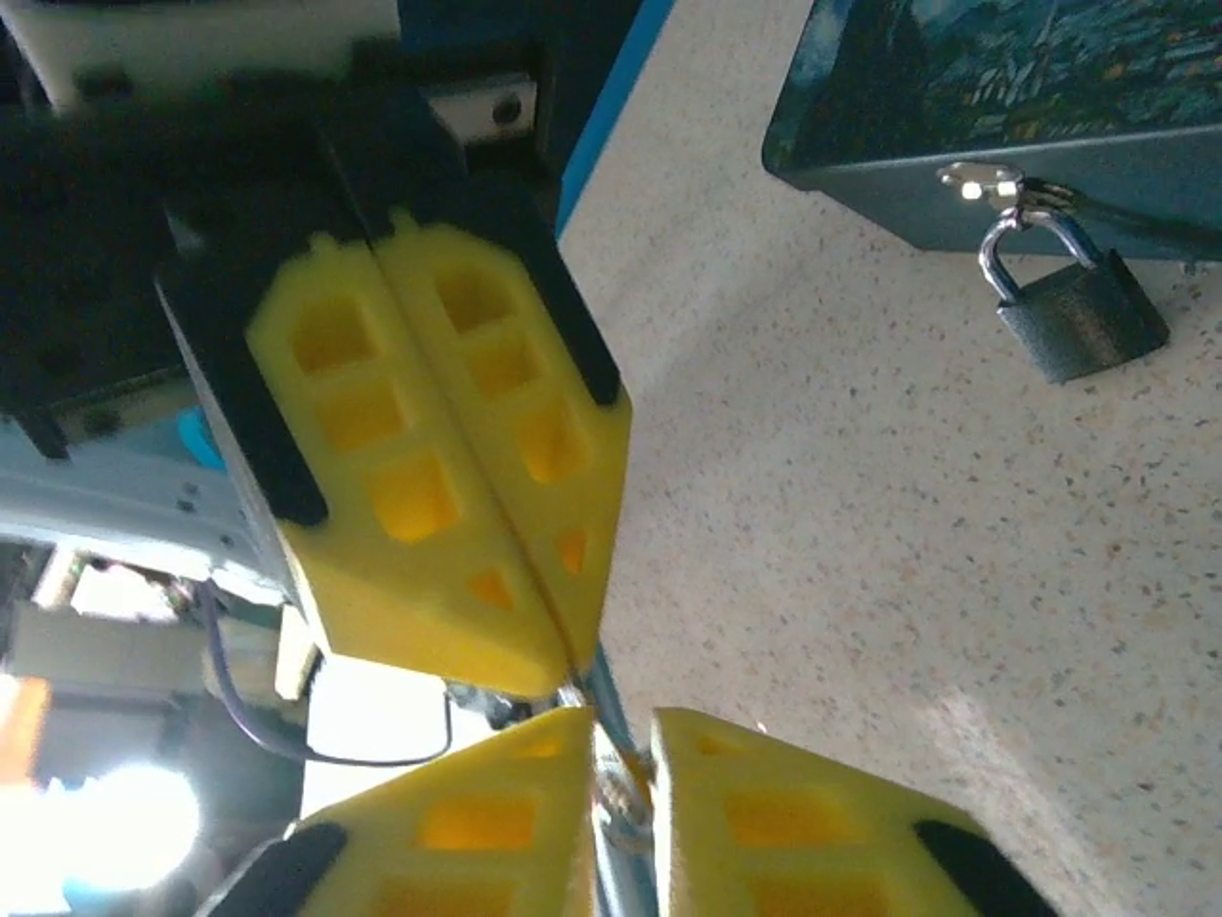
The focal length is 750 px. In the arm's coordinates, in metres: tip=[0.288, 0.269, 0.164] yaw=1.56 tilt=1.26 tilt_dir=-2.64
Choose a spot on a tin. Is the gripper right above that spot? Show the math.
Tin: pixel (993, 106)
Where the gripper would land: (1200, 806)
Gap right in the picture ≈ 0.039 m, ignoring height (the point only appears left of the landing spot because of the viewpoint)
Gap up in the picture ≈ 0.140 m
Picture right, in the arm's axes = (cos(yaw), sin(yaw)) = (cos(1.56), sin(1.56)) = (0.011, 1.000)
Picture up, in the arm's axes = (-sin(yaw), cos(yaw)) = (-1.000, 0.011)
Move = gap right × picture right + gap up × picture up = 0.039 × (0.011, 1.000) + 0.140 × (-1.000, 0.011) = (-0.140, 0.041) m
New position = tip + move = (0.288, 0.269) + (-0.140, 0.041) = (0.148, 0.310) m
Distance to move = √((-0.140)² + 0.041²) = 0.146 m
Lined up (within 0.02 m)? 0.146 ≥ 0.02, so no
